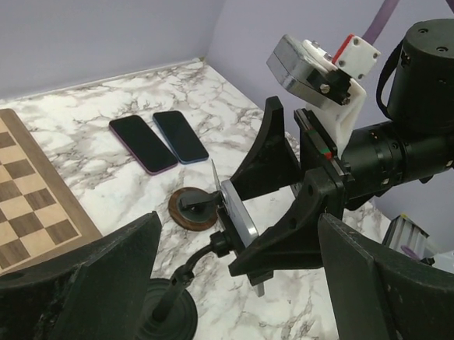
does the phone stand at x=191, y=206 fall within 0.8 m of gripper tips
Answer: Yes.
